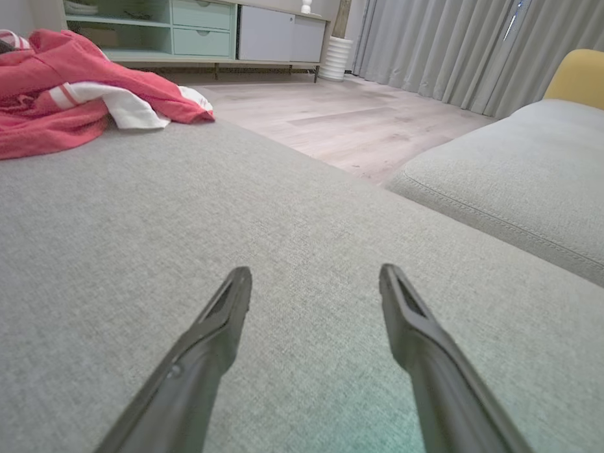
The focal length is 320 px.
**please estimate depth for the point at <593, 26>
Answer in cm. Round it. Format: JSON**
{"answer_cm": 244}

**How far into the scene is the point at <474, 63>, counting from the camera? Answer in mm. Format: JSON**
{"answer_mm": 3056}

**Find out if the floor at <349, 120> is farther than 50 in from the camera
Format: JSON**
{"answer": true}

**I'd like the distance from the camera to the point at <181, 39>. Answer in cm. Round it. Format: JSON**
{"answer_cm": 195}

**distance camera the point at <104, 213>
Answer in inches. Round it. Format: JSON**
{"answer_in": 8}

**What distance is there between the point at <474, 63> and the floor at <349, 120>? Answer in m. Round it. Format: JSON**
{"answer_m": 1.88}

